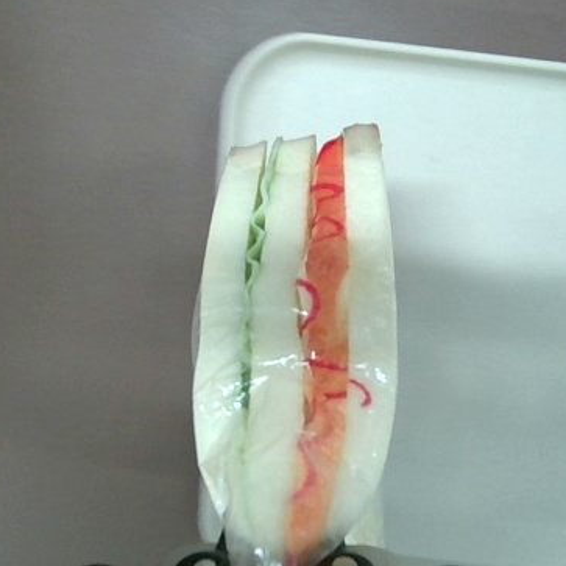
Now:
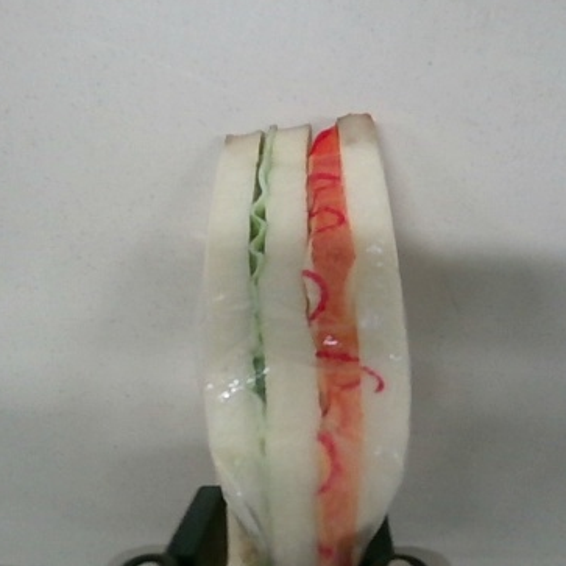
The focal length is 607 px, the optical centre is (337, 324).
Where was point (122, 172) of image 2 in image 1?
[474, 276]
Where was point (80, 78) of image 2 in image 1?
[455, 215]
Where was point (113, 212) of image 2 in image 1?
[462, 302]
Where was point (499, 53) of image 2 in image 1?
out of view
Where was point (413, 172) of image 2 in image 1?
out of view
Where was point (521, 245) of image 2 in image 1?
out of view
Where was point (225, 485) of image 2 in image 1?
moved
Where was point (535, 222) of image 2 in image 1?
out of view
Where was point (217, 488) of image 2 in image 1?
on the gripper
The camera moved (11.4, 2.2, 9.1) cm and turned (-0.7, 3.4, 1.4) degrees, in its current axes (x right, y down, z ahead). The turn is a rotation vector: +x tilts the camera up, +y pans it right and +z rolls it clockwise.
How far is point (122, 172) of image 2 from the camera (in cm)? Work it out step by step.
Match in image 1: (474, 276)
Lens distortion: small
With the camera's turn undone = (474, 276) rotated by (0.7, -3.4, -1.4) degrees = (435, 266)
Disparity in x = 435 - 122 = 313 px
Pixels from centre = 435 - 337 = 98 px
Depth = (focal length * move right - pixels from centre * move ahead) / disparity = (607 * 11.4 - 98 * 9.1) / 313 = (6919.8 - 891.8) / 313 = 6028 / 313 = 19.3 cm
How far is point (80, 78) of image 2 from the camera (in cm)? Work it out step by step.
Match in image 1: (455, 215)
Lens distortion: small
With the camera's turn undone = (455, 215) rotated by (0.7, -3.4, -1.4) degrees = (415, 206)
Disparity in x = 415 - 80 = 335 px
Pixels from centre = 415 - 337 = 78 px
Depth = (focal length * move right - pixels from centre * move ahead) / disparity = (607 * 11.4 - 78 * 9.1) / 335 = (6919.8 - 709.8) / 335 = 6210 / 335 = 18.5 cm
